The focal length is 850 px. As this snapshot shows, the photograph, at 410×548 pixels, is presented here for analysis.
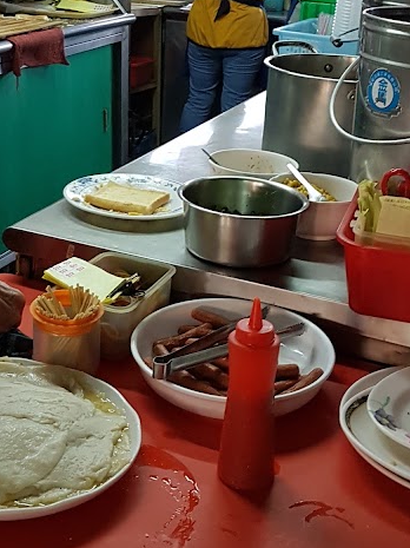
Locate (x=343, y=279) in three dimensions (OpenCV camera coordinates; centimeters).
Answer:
(27, 1, 167)

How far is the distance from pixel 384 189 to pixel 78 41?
10.5 feet

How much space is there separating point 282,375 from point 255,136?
141cm

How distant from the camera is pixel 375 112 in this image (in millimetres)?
1693

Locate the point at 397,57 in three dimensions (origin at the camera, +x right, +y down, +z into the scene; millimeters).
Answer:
(370, -416, 1612)

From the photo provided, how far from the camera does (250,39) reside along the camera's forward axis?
5220 millimetres

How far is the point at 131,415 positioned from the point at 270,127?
1.14 m

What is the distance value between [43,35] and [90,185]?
219cm

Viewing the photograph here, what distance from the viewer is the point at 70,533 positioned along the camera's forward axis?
3.75 feet

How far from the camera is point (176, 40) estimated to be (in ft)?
19.8

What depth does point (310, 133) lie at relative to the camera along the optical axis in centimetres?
220

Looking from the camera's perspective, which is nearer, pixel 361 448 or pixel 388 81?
pixel 361 448

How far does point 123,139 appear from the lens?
5163 millimetres

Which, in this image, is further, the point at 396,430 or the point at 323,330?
the point at 323,330

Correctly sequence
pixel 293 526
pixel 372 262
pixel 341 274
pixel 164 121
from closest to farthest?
pixel 293 526 → pixel 372 262 → pixel 341 274 → pixel 164 121

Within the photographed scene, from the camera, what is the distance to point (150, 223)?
1855mm

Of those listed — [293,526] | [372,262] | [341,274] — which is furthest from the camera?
[341,274]

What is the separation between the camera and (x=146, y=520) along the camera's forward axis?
1180mm

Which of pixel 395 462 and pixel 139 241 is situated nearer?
pixel 395 462

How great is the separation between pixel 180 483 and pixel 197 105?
14.7 ft

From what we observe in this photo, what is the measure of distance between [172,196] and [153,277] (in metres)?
0.34

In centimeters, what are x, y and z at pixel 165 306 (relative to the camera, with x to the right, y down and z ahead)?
(-7, 6, 160)

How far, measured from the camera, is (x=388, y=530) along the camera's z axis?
1.21 m
